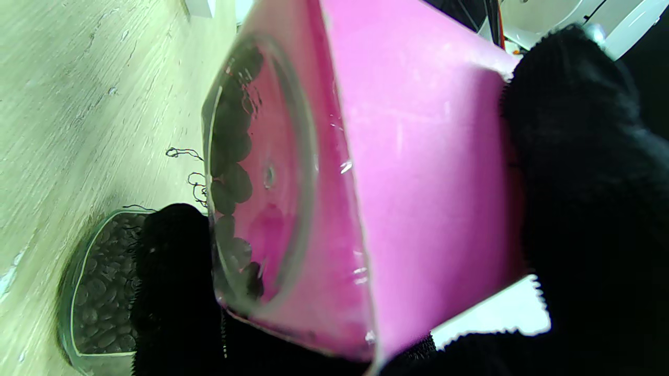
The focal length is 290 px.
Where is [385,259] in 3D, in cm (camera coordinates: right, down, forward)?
(1.1, 1.4, 5.5)

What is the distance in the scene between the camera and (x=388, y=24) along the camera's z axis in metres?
0.065

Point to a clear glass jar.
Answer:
[96, 293]

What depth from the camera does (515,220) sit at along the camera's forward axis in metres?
0.071

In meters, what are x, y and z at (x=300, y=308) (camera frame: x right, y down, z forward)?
(-0.006, 0.026, 0.060)

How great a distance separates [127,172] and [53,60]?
0.344ft

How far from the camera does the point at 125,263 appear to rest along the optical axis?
6.71 inches

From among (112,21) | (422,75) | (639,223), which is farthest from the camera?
(112,21)

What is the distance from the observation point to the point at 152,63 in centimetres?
26.7

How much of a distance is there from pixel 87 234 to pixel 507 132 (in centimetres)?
23.5

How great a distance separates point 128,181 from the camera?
235 millimetres

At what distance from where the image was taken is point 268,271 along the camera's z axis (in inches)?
2.68

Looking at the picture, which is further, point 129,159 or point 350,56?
point 129,159

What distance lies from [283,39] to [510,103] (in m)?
0.058

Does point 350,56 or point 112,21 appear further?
point 112,21

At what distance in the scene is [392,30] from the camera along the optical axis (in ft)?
0.214

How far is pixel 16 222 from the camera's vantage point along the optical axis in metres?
0.129

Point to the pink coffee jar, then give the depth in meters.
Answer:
[398,183], 0.059 meters

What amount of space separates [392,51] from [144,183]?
27.9cm
